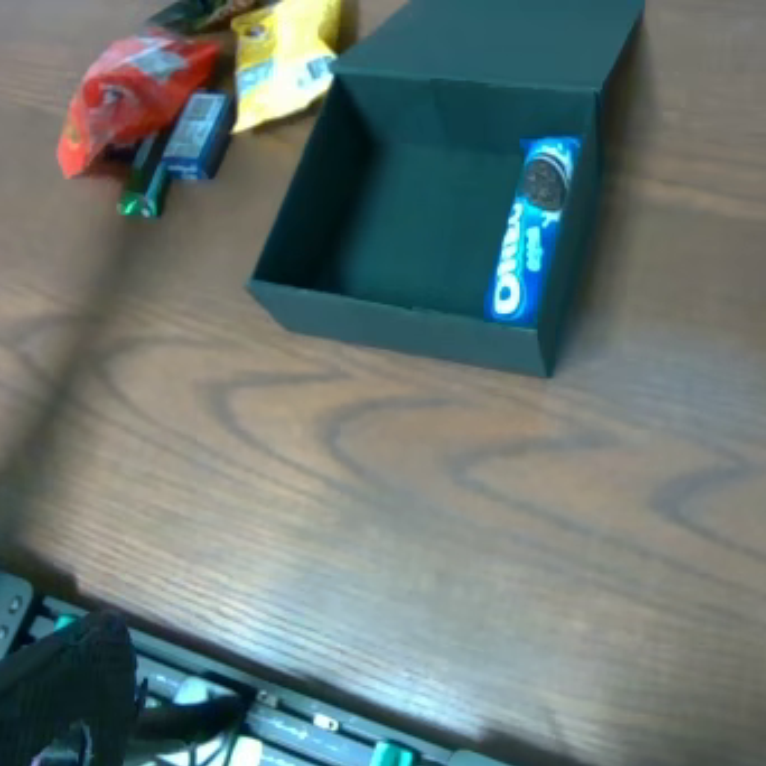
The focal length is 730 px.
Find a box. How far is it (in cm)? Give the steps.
Location: (475, 77)
Opposite edges: (314, 132), (596, 194)
Apparent size = √((596 − 314)² + (194 − 132)²) = 289 px
Actual size ≈ 20.9 cm
Distance = focal length × actual size / apparent size = 730 × 20.9 / 289 = 52.8 cm
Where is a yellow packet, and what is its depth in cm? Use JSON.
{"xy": [267, 70], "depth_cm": 59.8}
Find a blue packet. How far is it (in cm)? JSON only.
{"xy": [540, 193], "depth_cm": 49.9}
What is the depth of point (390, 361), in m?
0.526
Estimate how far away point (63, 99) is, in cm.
68.5
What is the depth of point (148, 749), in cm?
37.6
